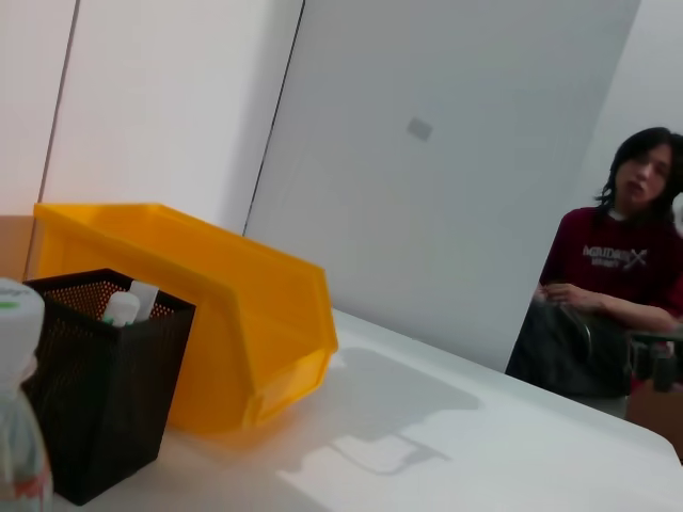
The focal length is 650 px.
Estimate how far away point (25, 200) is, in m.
0.49
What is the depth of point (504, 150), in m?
0.79
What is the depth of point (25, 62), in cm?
44.9
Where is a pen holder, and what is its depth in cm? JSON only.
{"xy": [100, 389], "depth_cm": 34.5}
